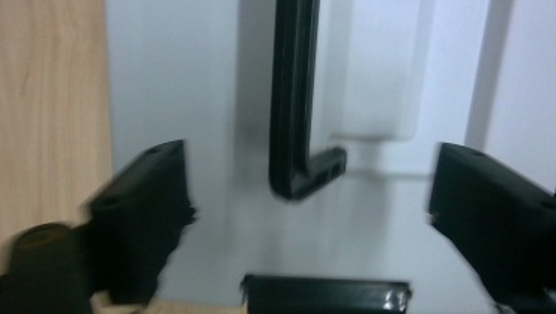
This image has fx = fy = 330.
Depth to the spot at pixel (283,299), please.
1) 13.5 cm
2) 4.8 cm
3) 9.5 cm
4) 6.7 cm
1) 13.5 cm
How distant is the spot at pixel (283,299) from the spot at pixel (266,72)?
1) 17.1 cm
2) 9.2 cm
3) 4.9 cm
2) 9.2 cm
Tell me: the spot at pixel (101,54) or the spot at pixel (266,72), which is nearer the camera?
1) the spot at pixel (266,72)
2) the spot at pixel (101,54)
1) the spot at pixel (266,72)
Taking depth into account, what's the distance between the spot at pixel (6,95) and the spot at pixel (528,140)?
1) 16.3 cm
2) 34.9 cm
2) 34.9 cm
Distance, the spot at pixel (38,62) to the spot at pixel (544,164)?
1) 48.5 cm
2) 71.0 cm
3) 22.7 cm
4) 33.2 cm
4) 33.2 cm
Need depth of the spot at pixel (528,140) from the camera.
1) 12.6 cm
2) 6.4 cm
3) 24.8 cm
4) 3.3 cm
1) 12.6 cm
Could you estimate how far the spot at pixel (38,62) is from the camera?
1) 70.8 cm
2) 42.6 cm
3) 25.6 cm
3) 25.6 cm
